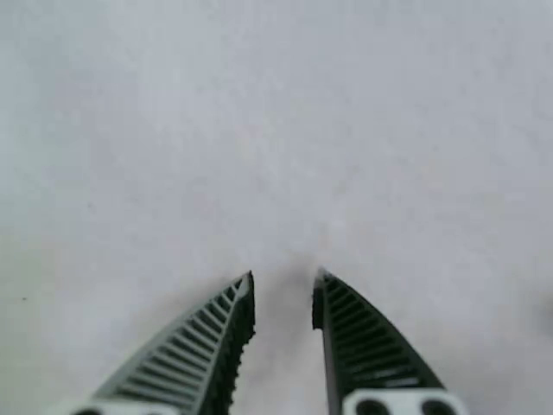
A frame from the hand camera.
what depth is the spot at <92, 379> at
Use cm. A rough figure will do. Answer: 14 cm, roughly.
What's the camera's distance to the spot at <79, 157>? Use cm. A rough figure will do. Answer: About 14 cm from the camera.
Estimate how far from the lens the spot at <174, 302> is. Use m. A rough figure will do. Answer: 0.14 m.
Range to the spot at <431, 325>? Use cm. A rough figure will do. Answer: Depth: 14 cm.
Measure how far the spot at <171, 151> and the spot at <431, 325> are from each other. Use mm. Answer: Straight line: 109 mm.
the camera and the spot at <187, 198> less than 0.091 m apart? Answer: No.
